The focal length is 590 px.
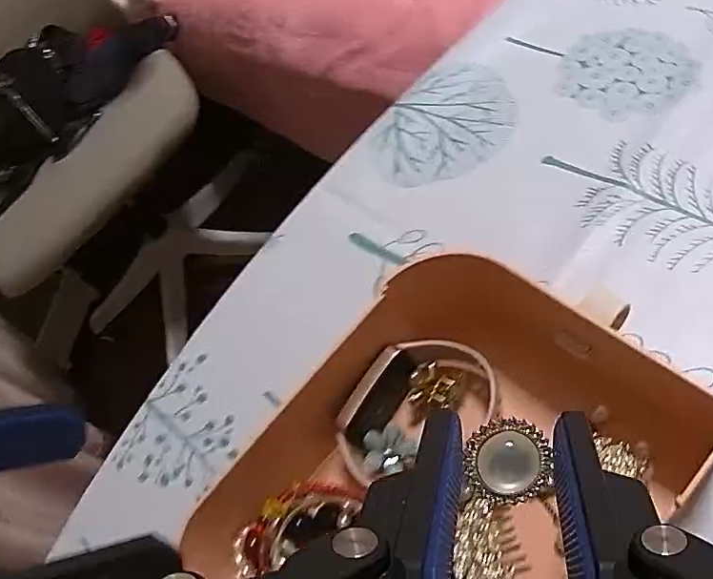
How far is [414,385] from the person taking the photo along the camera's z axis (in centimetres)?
23.3

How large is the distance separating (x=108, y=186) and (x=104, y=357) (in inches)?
22.17

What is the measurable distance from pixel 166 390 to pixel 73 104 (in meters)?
0.879

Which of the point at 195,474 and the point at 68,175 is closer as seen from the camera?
the point at 195,474

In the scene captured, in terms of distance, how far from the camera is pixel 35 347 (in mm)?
1227

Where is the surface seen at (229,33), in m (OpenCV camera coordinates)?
(-0.228, -0.411, 0.887)

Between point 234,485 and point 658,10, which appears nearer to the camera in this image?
point 234,485

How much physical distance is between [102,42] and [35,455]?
1.050m

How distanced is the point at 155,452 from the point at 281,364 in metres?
0.086

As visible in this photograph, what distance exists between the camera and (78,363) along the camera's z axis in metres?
1.315

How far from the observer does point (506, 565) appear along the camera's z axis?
0.176 meters

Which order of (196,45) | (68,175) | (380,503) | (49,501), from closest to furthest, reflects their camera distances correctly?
(380,503) < (49,501) < (68,175) < (196,45)

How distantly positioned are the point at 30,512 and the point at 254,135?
96.8 centimetres

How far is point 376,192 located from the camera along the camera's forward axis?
0.317 m

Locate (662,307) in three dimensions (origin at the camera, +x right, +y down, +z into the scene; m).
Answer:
(0.127, 0.008, 0.219)

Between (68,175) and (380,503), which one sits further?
(68,175)

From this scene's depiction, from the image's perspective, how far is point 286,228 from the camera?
33.0 centimetres

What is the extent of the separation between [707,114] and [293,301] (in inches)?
9.48

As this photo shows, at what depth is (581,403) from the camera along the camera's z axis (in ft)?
0.682

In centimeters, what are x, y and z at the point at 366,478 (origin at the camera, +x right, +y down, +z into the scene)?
(0.2, 7.2, 21.8)

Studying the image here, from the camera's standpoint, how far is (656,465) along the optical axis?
0.185 metres

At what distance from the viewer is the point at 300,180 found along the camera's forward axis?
1.302 m

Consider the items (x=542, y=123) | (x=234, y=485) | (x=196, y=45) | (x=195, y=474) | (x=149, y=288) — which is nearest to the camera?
(x=234, y=485)
